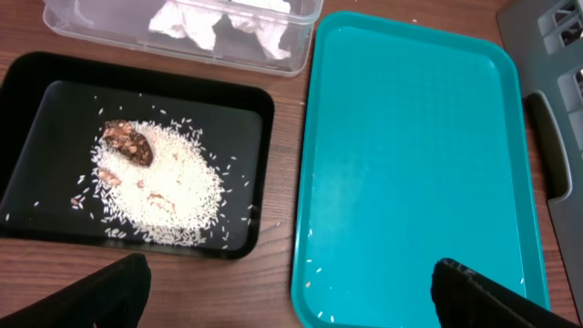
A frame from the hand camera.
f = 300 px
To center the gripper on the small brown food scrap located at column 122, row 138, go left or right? Left.
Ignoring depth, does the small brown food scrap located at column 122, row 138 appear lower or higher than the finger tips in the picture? Higher.
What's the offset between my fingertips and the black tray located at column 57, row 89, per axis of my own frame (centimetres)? 26 cm left; 0 cm up; 26 cm forward.
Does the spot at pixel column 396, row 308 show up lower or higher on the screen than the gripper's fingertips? Lower.
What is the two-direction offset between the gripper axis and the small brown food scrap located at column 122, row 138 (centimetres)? 18 cm left; 4 cm down.
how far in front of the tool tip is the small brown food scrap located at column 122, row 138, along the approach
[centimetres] 21 cm.
